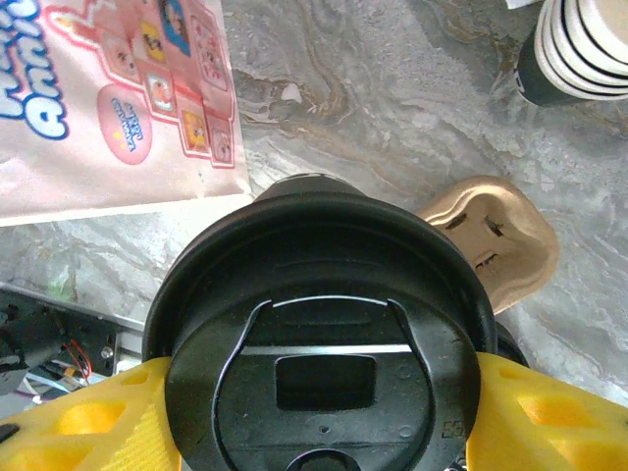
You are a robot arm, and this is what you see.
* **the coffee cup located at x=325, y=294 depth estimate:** 72 mm
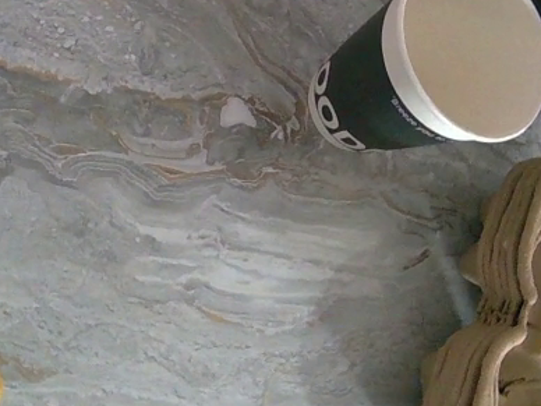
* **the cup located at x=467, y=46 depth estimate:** 248 mm
